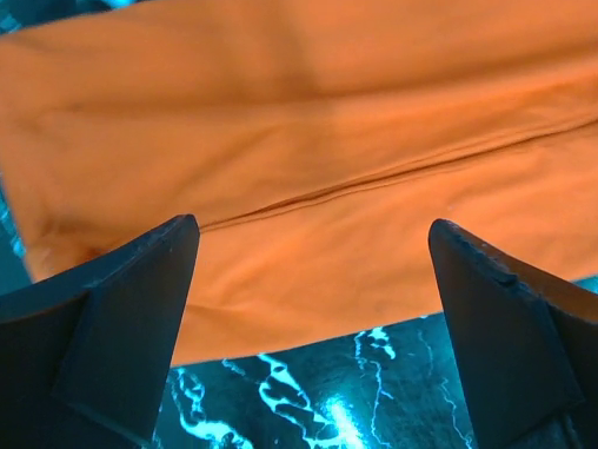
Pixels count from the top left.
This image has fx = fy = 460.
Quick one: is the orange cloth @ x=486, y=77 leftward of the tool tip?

no

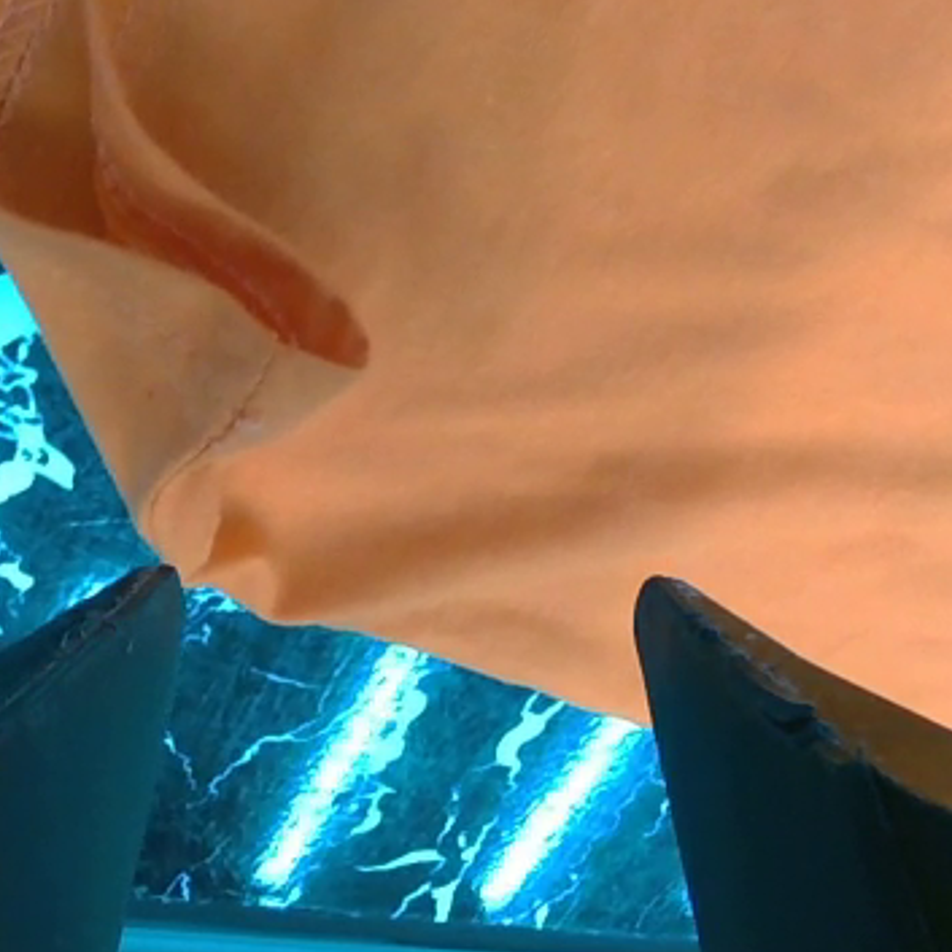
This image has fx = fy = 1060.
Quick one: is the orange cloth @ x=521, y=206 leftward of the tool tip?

no

